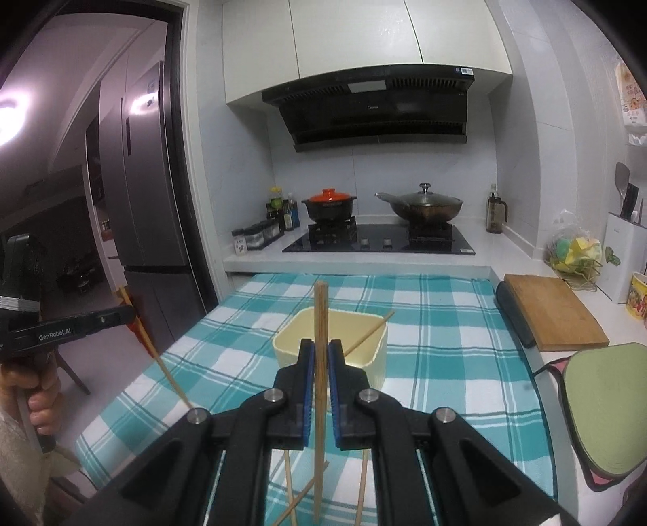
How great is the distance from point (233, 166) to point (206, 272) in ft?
1.632

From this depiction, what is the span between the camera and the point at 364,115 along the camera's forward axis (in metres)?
0.940

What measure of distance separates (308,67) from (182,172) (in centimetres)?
65.5

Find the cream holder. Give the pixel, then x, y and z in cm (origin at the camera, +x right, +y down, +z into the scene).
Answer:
(376, 356), at (8.0, 10.6, 32.7)

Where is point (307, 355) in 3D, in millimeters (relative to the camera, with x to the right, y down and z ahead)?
(-5, 35, 112)

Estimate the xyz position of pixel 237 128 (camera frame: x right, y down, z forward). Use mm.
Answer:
(-396, -733, 998)

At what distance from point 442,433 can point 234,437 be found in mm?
65

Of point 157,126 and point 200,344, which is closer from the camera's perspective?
point 200,344

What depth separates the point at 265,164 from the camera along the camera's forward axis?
1.261 m

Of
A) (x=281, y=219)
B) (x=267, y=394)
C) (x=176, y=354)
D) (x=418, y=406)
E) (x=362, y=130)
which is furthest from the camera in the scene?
(x=281, y=219)

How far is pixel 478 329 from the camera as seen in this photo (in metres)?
0.491

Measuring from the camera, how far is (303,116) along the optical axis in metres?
1.000

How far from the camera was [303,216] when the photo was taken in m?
1.423

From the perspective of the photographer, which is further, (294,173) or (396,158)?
(294,173)

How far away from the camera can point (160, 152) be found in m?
0.818

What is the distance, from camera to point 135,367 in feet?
4.945

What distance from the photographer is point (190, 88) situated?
66.6 cm

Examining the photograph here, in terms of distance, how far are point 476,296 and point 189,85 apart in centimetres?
126.9
